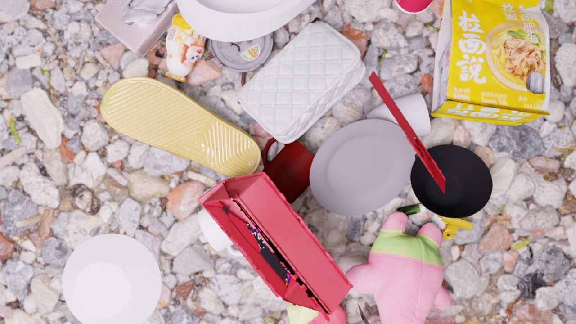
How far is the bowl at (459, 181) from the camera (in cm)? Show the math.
Opposite edges: (410, 181), (492, 181)
Physical size ≈ 13.4 cm
Size in pixels = 492 - 410 = 82 px
Focal length ≈ 410 px
Distance from the camera = focal length × physical size / size in pixels = 410 × 13.4 / 82 = 67.0 cm
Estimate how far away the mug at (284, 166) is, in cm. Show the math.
Opposite edges: (291, 143), (291, 203)
Physical size ≈ 10.0 cm
Size in pixels = 203 - 143 = 60 px
Distance from the camera = focal length × physical size / size in pixels = 410 × 10.0 / 60 = 68.3 cm
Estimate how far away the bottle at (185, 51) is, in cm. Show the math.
Opposite edges: (184, 19), (166, 76)
Physical size ≈ 9.8 cm
Size in pixels = √((184 - 166)² + (76 - 19)²) = 60 px
Distance from the camera = focal length × physical size / size in pixels = 410 × 9.8 / 60 = 67.0 cm
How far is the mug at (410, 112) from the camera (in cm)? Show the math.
Opposite edges: (366, 115), (429, 115)
Physical size ≈ 10.5 cm
Size in pixels = 429 - 366 = 63 px
Distance from the camera = focal length × physical size / size in pixels = 410 × 10.5 / 63 = 68.3 cm
